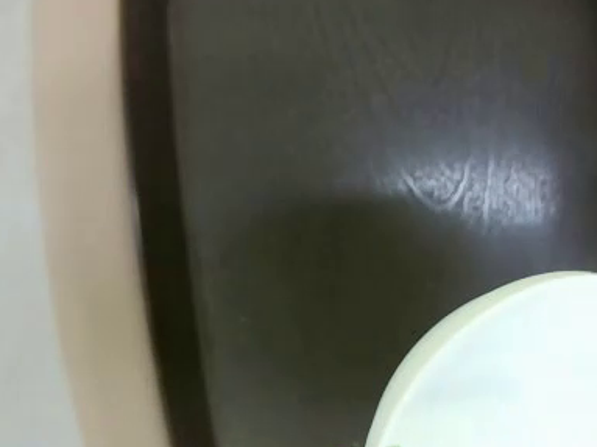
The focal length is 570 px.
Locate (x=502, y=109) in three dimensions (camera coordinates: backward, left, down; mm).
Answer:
(-280, -106, -61)

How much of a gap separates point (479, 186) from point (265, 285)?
0.123m

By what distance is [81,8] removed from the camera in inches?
10.70

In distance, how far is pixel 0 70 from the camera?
27.7 centimetres

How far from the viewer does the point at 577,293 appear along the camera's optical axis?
134 mm

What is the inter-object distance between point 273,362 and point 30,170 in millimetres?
168

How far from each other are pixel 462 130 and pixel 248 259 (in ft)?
0.418

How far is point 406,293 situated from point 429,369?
0.527ft

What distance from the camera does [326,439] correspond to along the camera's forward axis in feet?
0.973

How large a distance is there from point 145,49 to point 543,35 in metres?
0.209

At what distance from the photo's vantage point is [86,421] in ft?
0.993

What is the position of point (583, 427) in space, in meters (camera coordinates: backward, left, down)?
(-0.143, -0.083, 0.059)

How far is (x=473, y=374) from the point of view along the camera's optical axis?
139mm

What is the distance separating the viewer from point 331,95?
0.896 feet

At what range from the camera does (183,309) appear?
0.291 metres

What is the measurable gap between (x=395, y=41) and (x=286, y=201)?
0.097 m

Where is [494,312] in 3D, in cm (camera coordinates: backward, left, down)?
(-13.2, -4.8, 2.2)

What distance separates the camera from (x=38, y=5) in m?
0.271
